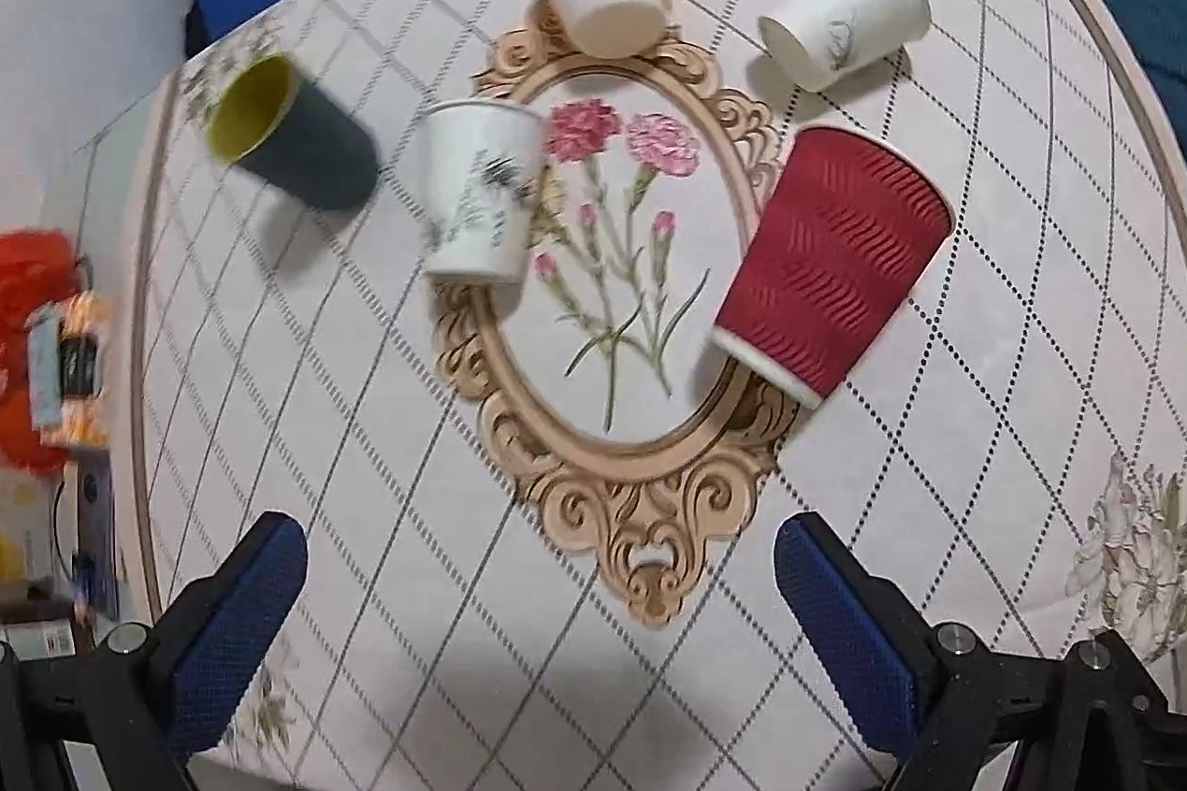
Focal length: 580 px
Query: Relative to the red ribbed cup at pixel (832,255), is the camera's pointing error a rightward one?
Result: no
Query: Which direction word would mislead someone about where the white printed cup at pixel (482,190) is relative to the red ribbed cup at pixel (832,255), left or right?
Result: right
